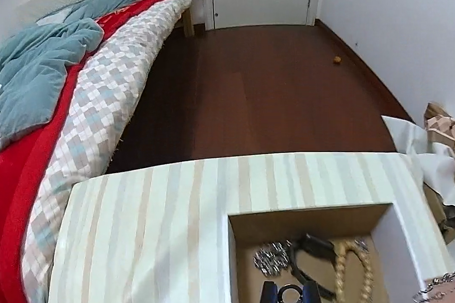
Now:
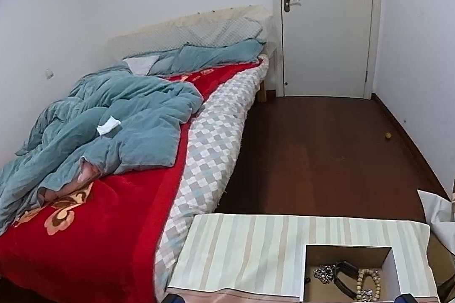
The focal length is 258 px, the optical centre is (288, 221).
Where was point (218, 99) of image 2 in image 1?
[125, 30]
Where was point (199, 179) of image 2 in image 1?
[82, 130]
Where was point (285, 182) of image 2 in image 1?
[216, 119]
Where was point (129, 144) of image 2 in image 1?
[5, 109]
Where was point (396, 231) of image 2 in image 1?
[382, 169]
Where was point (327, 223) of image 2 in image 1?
[269, 165]
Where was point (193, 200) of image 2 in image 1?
[70, 164]
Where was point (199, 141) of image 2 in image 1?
[89, 81]
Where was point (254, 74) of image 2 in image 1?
[175, 2]
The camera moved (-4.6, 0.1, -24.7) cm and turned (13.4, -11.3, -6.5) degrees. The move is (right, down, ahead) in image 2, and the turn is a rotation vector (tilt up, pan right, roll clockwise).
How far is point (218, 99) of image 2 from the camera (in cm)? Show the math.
Same point in image 1: (125, 30)
Lens distortion: too large to triangulate
Depth: about 109.0 cm
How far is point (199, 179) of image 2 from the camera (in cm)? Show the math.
Same point in image 1: (82, 130)
Lens distortion: too large to triangulate
Depth: about 71.0 cm
